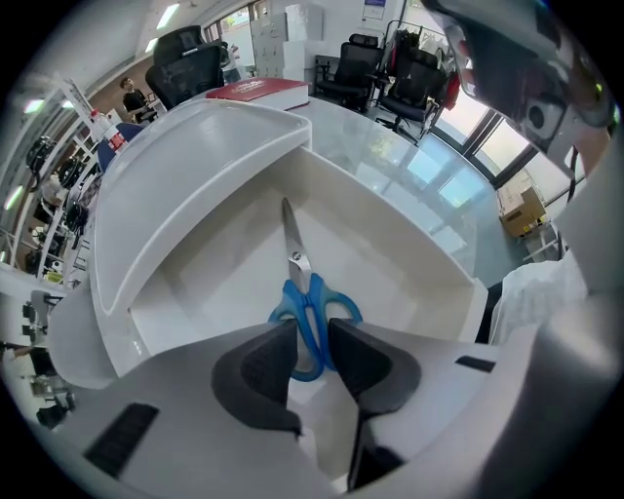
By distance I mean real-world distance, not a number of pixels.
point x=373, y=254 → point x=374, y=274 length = 0.017 metres
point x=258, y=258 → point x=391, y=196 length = 0.179 metres
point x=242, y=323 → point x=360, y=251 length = 0.114 metres
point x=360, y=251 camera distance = 0.127 metres
